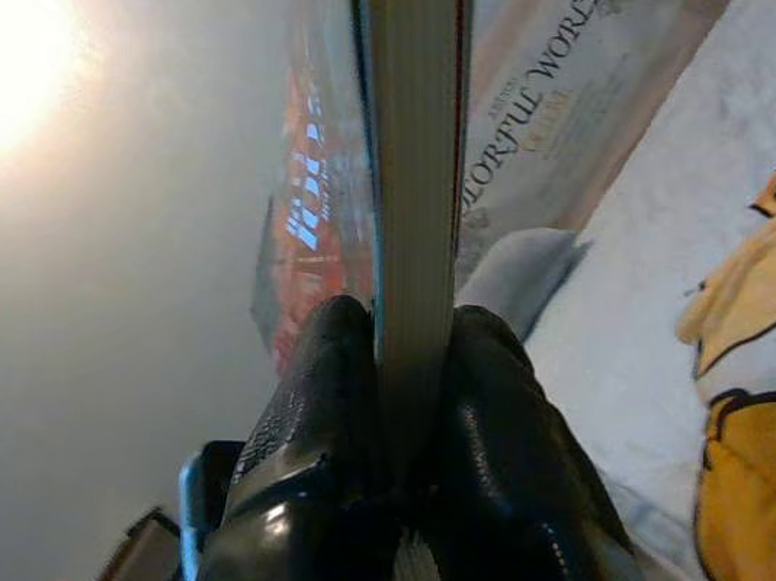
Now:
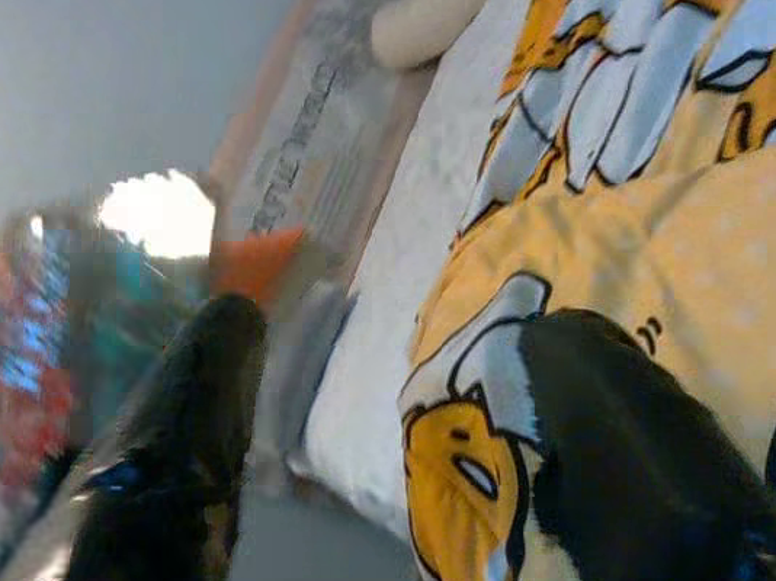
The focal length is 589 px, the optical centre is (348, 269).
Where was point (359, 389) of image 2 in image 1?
[584, 348]
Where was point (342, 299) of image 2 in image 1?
[568, 248]
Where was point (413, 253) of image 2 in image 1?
[678, 209]
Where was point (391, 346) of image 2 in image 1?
[636, 309]
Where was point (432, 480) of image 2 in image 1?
[753, 484]
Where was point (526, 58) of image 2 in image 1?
out of view
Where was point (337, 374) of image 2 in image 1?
[554, 326]
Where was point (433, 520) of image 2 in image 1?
[747, 532]
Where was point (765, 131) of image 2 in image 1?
out of view
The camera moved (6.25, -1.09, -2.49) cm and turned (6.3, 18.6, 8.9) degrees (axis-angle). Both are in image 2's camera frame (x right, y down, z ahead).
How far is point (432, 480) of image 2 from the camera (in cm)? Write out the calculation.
Match in image 1: (753, 484)
Lens distortion: small
With the camera's turn undone = (753, 484) rotated by (-6.3, -18.6, -8.9) degrees = (554, 476)
Parallax in x = 554 - 432 = 122 px
Pixels from centre = 554 - 348 = 206 px
Depth = (focal length · move right - pixels from centre · move ahead) / parallax = (589 · 6.25 - 206 · (-2.49)) / 122 = (3681.25 - (-512.94)) / 122 = 4194.19 / 122 = 34.4 cm
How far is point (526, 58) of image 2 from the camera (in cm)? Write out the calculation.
Match in image 1: out of view, so can't triangulate
Depth ≈ 72.4 cm
